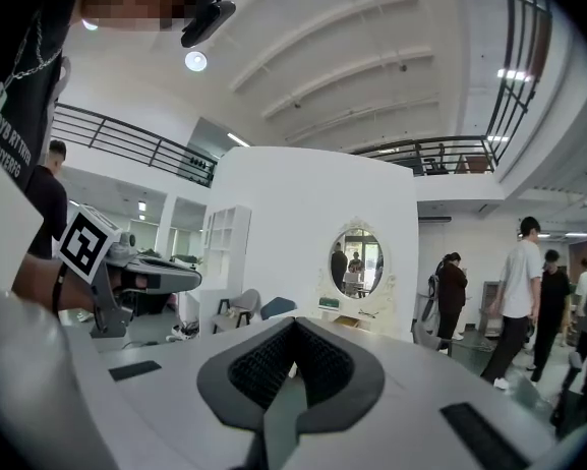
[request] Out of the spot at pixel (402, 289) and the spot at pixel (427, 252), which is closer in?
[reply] The spot at pixel (402, 289).
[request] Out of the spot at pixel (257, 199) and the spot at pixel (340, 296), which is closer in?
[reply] The spot at pixel (340, 296).
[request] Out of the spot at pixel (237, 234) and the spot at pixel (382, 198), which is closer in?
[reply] The spot at pixel (382, 198).
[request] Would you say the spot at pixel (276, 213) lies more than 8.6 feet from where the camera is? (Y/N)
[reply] N.
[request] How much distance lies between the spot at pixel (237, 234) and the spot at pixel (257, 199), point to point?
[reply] 1.9 feet.
